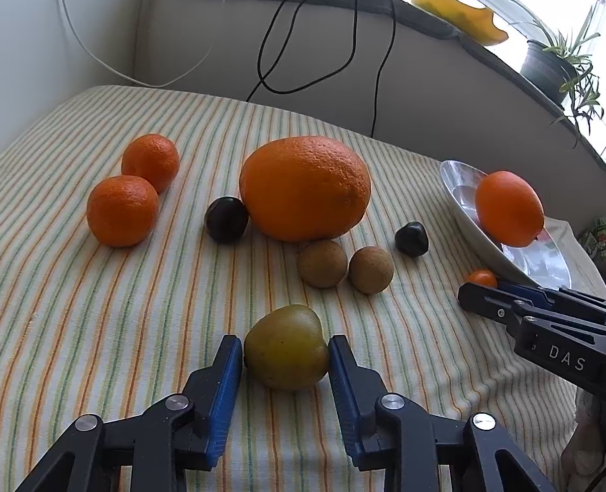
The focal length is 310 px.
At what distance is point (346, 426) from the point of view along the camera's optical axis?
0.074 meters

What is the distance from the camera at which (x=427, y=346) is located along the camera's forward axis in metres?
0.153

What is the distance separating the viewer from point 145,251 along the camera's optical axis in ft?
0.471

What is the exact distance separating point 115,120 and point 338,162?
212 mm

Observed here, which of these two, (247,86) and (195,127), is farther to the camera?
(247,86)

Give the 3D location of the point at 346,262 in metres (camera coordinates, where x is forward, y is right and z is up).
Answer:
(0.163, 0.023, -0.009)

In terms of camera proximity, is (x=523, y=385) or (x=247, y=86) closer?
(x=523, y=385)

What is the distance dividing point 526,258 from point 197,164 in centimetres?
32.5

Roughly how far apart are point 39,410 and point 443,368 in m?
0.190

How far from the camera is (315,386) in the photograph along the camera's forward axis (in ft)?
0.396

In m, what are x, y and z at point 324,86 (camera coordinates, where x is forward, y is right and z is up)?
(0.431, 0.035, 0.247)

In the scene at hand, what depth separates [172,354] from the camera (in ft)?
0.365

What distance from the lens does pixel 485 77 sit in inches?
16.06

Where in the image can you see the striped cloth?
(14, 332)

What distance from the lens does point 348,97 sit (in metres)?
0.447

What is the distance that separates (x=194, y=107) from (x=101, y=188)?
0.186m

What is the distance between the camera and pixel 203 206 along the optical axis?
0.592 feet

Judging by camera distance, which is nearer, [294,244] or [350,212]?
[350,212]
